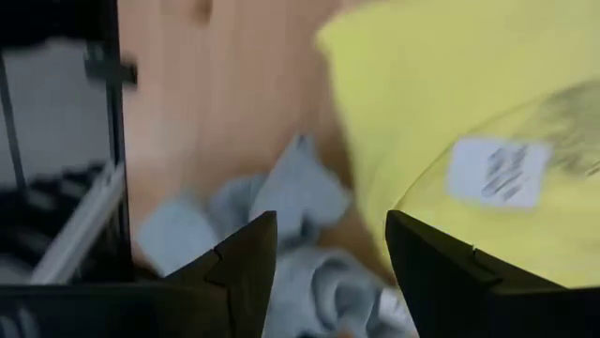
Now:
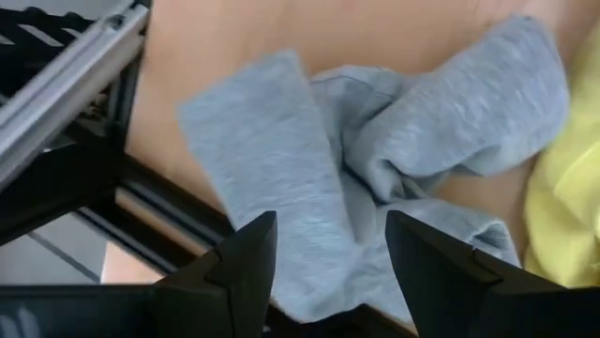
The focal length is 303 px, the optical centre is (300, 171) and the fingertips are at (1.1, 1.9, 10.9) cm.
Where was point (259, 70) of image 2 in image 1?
[176, 203]
